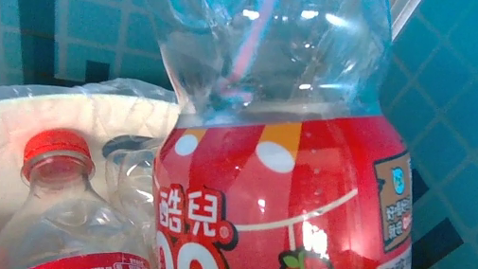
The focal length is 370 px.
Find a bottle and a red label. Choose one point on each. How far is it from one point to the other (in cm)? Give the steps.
Bottle: pixel (284, 171), depth ≈ 6.3 cm
Red label: pixel (284, 219), depth ≈ 6.2 cm
Offset in the image plane ≈ 0.8 cm
Depth offset = 6.3 - 6.2 = 0.1 cm
Total distance = √(offset in the image plane² + depth offset²) = √(0.8² + 0.1²) = 0.8 cm
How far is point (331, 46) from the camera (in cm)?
7.0
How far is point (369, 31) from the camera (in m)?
0.07
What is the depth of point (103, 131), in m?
0.20
